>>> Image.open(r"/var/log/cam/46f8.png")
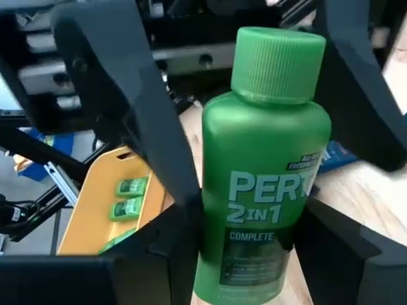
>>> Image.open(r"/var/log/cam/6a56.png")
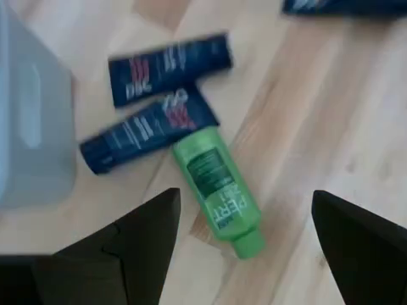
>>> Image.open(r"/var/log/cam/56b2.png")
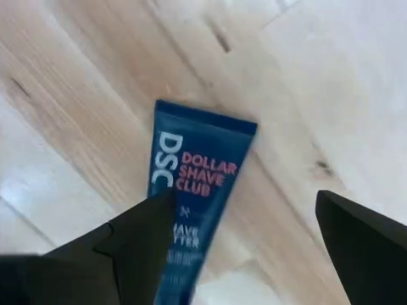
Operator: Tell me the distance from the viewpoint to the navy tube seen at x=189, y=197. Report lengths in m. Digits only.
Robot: 0.125
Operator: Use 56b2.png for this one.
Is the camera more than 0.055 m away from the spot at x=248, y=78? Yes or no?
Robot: yes
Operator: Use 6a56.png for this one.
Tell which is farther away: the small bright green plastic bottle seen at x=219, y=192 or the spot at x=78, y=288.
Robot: small bright green plastic bottle seen at x=219, y=192
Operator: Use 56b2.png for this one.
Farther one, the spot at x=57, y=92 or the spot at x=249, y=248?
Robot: spot at x=249, y=248
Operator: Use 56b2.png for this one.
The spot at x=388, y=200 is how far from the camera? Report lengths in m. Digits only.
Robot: 0.133
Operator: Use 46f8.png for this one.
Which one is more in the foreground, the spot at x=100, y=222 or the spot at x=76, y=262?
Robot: spot at x=76, y=262
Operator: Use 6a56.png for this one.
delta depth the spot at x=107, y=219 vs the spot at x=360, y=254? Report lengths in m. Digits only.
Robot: 0.149
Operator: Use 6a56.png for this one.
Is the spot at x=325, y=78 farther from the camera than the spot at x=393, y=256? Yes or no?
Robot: yes
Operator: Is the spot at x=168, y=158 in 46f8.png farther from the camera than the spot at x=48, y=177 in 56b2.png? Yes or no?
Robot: no
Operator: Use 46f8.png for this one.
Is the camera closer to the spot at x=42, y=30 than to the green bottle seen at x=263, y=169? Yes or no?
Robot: no
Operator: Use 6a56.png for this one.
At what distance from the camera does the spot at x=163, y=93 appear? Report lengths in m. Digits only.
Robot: 0.224
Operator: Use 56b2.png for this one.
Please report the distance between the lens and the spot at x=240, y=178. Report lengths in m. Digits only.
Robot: 0.135
